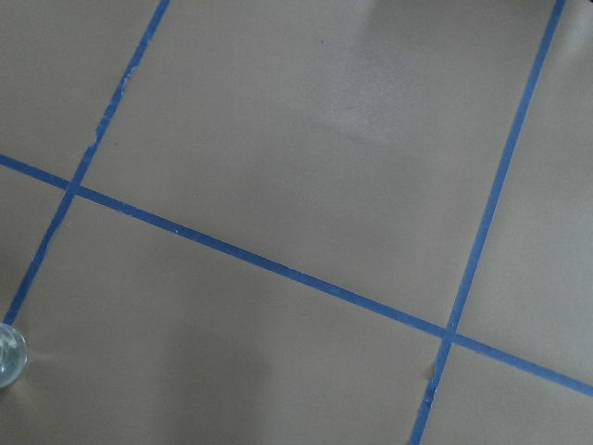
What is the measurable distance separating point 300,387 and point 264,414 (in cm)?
4.2

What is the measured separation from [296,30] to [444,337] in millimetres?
356

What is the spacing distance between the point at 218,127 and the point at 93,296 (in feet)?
0.681

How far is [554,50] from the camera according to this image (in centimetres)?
47.2

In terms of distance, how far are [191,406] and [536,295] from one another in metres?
0.358

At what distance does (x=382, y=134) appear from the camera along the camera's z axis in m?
0.451

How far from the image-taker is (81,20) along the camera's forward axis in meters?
0.455

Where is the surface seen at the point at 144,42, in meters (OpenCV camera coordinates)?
(-0.163, -0.190, 0.455)

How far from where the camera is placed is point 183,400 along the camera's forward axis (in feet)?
1.328

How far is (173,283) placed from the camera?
0.420 metres

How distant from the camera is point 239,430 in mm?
403

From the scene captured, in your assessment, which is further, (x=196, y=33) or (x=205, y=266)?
(x=196, y=33)

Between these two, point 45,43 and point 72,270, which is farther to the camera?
point 45,43

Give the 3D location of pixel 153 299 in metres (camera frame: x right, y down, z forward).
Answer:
(-0.140, 0.077, 0.417)

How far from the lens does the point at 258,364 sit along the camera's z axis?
1.353 ft

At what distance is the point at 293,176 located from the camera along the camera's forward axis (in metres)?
0.440

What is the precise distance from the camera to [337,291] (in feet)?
1.396

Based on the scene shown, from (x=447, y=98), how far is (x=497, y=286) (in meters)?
0.204

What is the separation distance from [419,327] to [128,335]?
0.928 ft

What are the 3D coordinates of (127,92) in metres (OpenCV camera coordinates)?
(-0.177, -0.134, 0.446)

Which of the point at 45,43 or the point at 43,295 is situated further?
the point at 45,43
